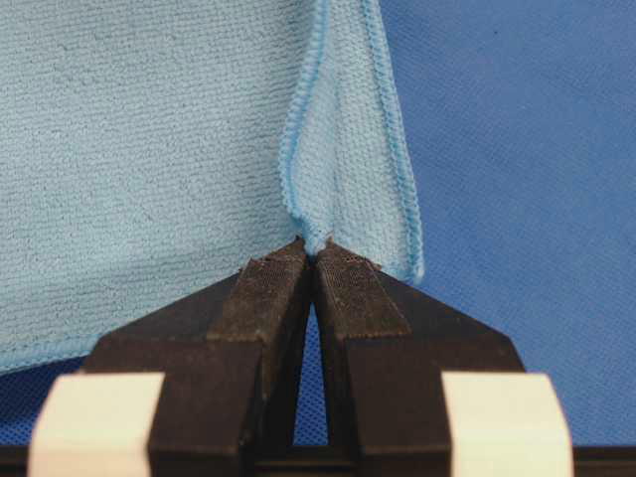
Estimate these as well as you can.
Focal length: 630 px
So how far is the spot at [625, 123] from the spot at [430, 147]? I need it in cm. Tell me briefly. roughly 6.0 centimeters
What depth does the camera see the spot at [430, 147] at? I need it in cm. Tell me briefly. Approximately 18.9 centimeters.
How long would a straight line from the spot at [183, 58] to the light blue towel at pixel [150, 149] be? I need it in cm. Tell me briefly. Approximately 2.9 centimeters.
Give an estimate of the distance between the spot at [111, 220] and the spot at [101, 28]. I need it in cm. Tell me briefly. 5.6 centimeters or so.
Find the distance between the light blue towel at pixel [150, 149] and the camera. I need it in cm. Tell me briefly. Close to 18.8 centimeters.
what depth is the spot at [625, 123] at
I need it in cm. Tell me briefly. About 19.1 centimeters from the camera.
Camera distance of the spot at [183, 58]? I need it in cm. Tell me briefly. Somewhere near 18.5 centimeters.
